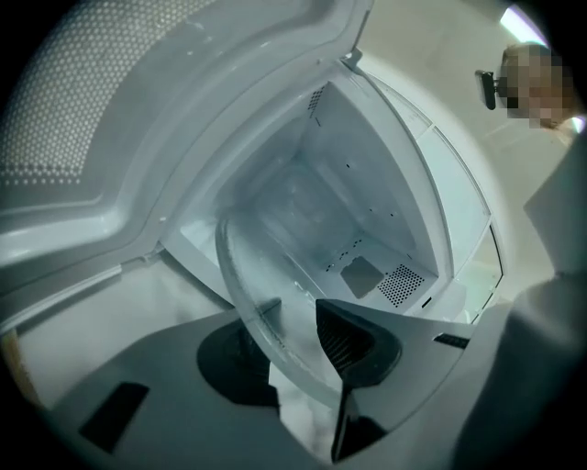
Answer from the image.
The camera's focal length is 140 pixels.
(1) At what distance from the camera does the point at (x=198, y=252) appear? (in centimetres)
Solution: 10.7
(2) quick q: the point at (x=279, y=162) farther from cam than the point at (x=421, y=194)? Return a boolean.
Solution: true
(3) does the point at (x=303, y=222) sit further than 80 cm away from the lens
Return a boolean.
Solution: false
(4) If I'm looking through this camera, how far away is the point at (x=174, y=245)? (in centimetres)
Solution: 10.2
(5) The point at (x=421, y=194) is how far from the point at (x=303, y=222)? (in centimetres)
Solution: 27.7
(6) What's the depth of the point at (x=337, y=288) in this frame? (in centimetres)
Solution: 29.8
